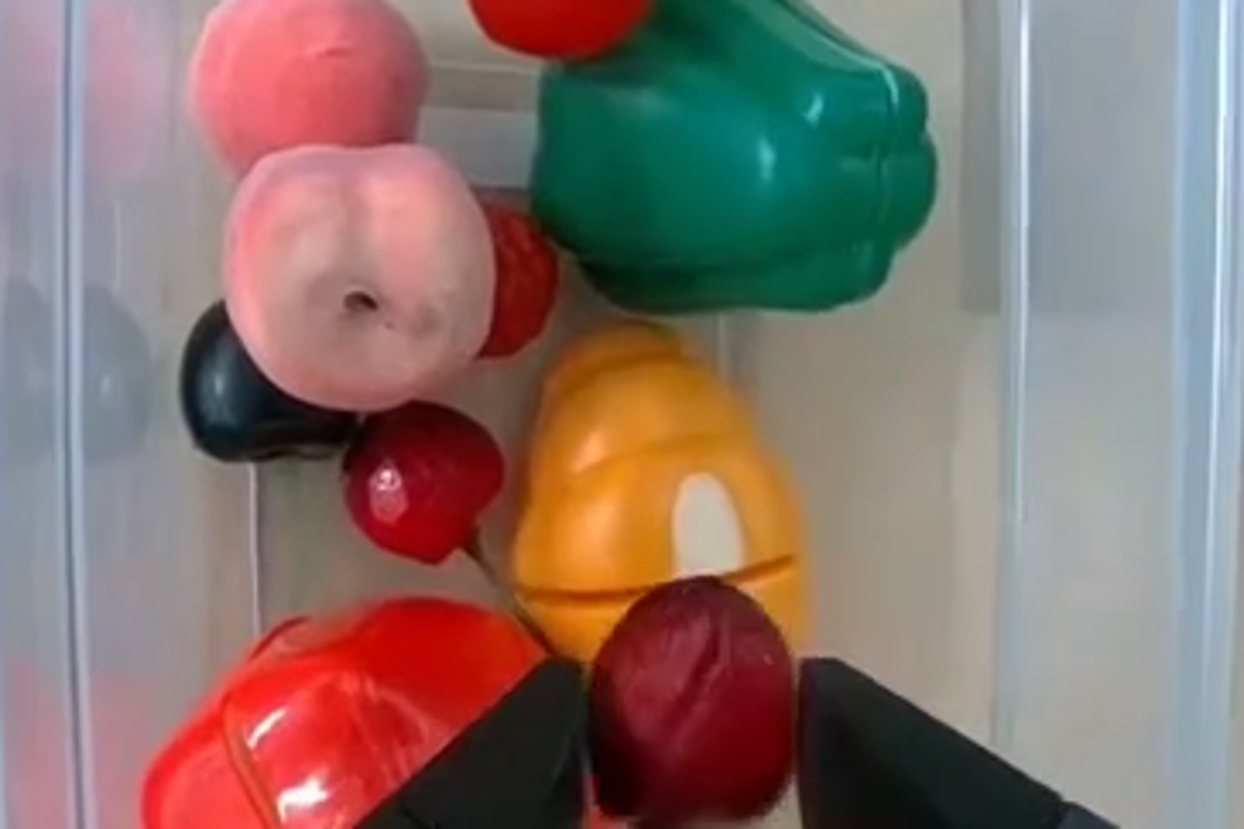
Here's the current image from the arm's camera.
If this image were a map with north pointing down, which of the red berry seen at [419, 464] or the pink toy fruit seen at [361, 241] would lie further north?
The red berry
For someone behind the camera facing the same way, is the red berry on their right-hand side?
No
